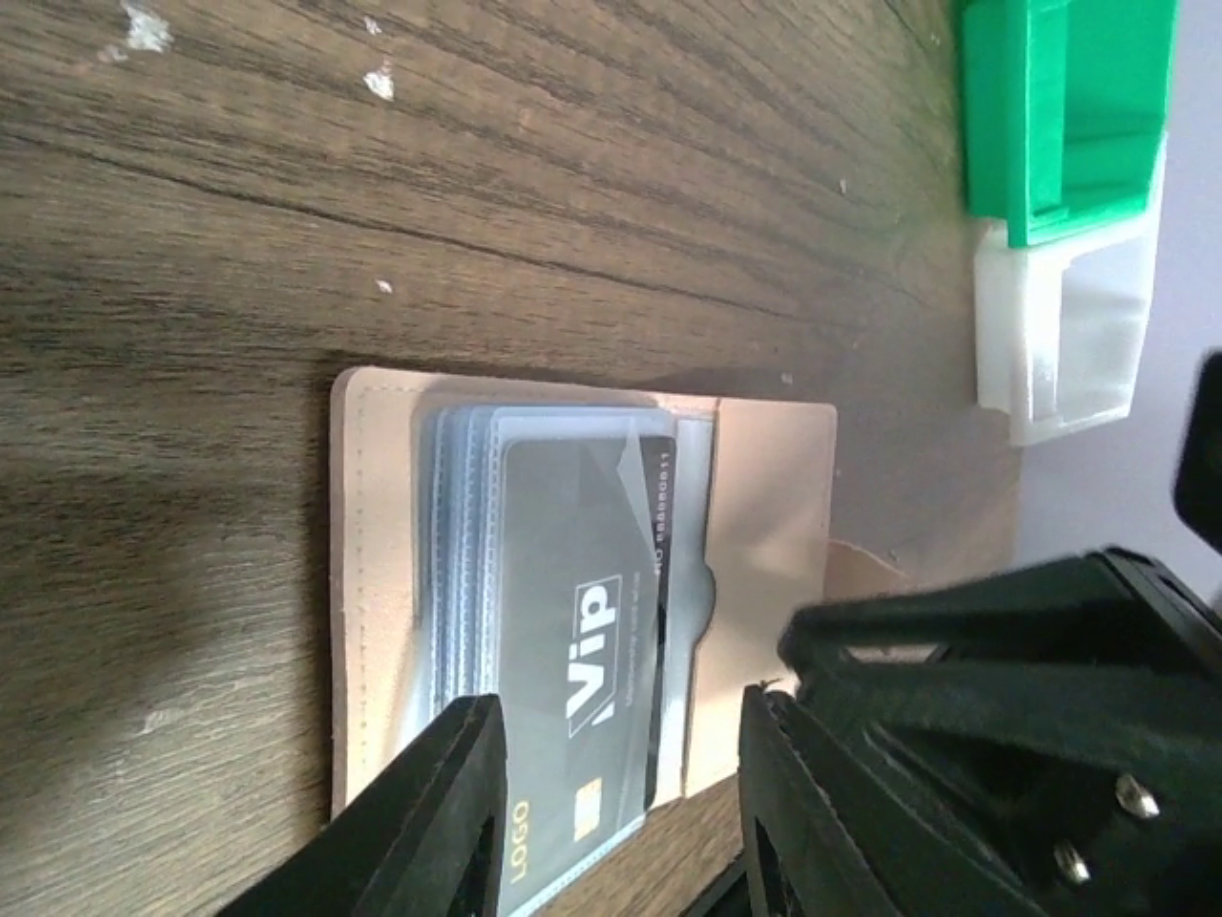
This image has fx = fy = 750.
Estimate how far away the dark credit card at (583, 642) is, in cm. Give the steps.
Actual size ≈ 8.4 cm
Edge pixels: (580, 857), (586, 439)
Size in pixels = √((586 − 580)² + (857 − 439)²) = 418 px
Distance from the camera = focal length × actual size ÷ size in pixels = 750 × 8.4 ÷ 418 = 15.1 cm
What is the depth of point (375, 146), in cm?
11.4
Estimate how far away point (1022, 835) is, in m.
0.160
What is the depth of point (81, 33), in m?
0.083
